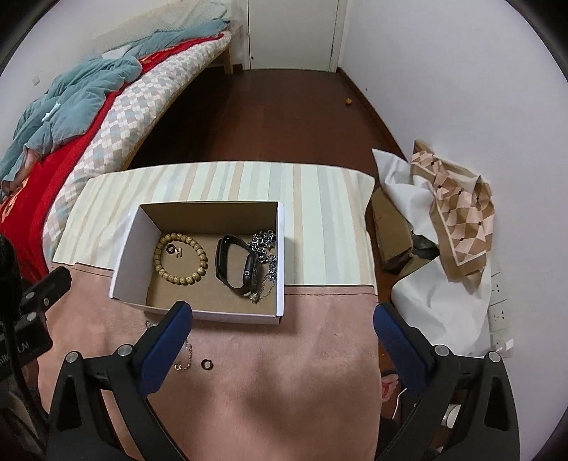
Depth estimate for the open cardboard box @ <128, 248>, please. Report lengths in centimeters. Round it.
21cm

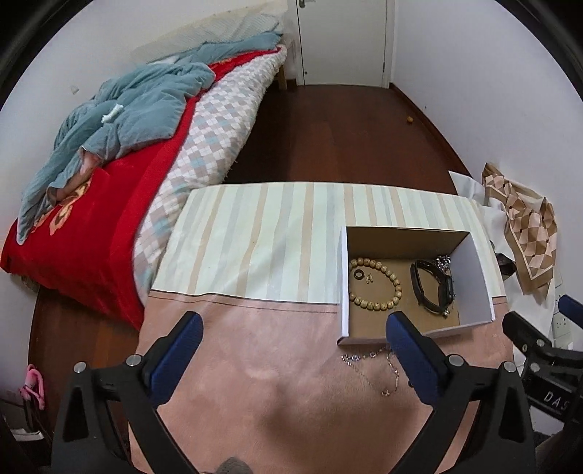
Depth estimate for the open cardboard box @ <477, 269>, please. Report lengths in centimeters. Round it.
20cm

